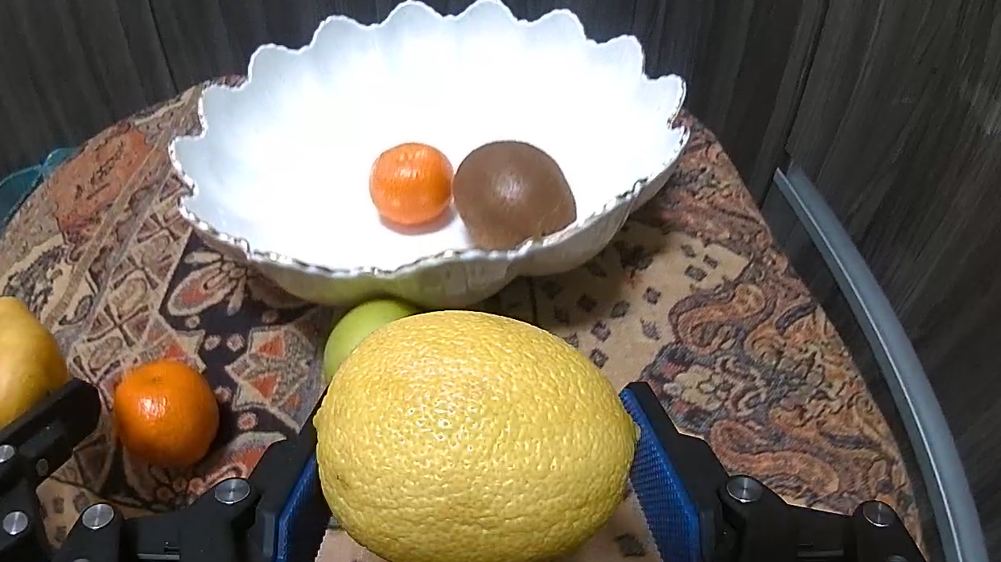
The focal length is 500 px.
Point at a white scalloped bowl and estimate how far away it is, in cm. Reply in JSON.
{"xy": [286, 157], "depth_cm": 29.9}
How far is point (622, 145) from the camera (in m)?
0.270
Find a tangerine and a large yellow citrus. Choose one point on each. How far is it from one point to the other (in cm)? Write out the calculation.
Tangerine: at (410, 182), depth ≈ 24.3 cm
Large yellow citrus: at (475, 442), depth ≈ 7.2 cm
Difference across the image ≈ 7.5 cm
Depth difference = 24.3 - 7.2 = 17.1 cm
Straight-line distance = sqrt(difference across the image^2 + depth difference^2) = sqrt(7.5^2 + 17.1^2) = 18.7 cm
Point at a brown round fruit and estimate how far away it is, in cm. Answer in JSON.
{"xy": [514, 193], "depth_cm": 21.3}
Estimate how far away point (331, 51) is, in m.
0.338
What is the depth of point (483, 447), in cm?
7.2
